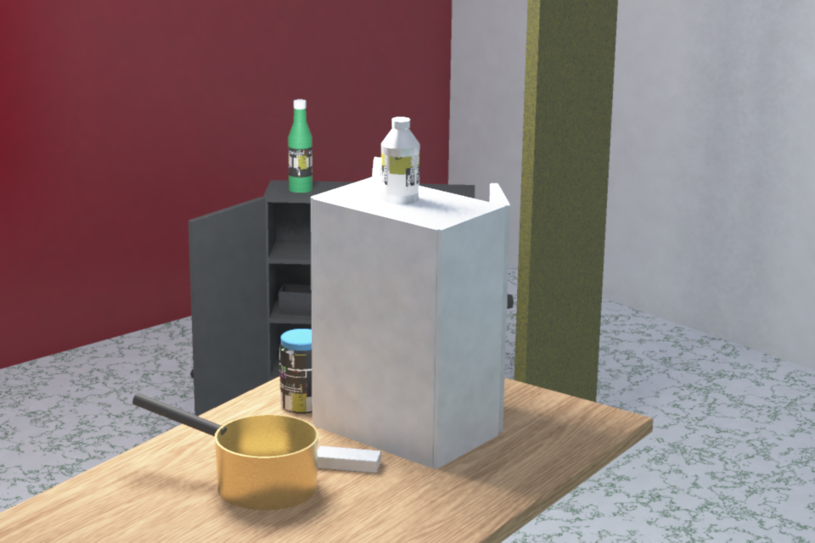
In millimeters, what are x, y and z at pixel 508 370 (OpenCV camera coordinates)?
(323, 315, 5213)

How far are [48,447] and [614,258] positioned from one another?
2164 millimetres

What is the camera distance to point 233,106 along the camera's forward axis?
5.540 m

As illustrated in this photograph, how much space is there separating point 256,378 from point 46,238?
49.48 inches

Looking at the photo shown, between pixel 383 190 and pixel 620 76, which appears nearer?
pixel 383 190

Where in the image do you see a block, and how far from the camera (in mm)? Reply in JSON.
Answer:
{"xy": [349, 459], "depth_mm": 2778}

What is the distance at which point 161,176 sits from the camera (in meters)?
5.408

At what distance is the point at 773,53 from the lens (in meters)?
5.103

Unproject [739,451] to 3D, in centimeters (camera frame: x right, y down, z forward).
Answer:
(94.4, 51.4, 466.0)

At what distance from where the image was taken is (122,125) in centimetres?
525.4

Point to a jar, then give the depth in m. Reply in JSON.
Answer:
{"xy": [296, 371], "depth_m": 2.976}

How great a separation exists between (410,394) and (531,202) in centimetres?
147.1

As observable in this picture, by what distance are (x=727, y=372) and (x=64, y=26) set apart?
2342 millimetres

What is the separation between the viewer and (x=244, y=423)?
276.1cm

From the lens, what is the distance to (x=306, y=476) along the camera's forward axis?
2662 millimetres

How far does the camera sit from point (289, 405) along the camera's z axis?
9.852 feet

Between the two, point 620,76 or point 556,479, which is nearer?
point 556,479

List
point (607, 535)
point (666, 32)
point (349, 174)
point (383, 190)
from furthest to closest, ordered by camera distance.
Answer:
point (349, 174) > point (666, 32) > point (607, 535) > point (383, 190)

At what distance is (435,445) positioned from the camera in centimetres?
278.6
